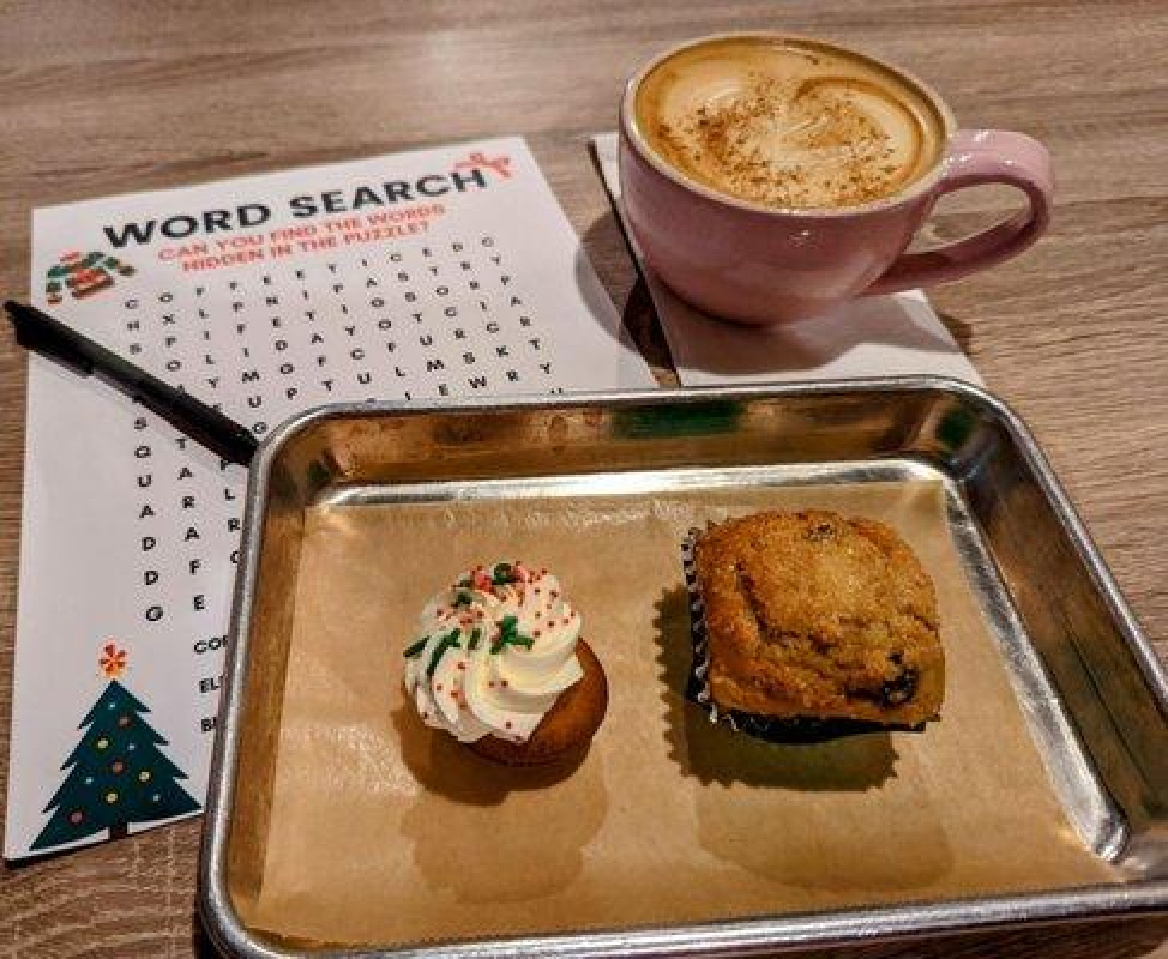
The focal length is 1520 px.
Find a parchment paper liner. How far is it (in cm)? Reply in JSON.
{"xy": [646, 763], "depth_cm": 41.0}
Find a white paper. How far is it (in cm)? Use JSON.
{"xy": [804, 341], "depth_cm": 50.6}
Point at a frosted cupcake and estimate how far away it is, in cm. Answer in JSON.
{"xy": [507, 667], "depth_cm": 40.6}
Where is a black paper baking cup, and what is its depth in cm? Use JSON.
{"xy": [749, 718], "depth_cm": 41.0}
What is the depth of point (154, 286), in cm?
51.2
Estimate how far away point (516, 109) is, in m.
0.599
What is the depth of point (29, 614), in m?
0.420
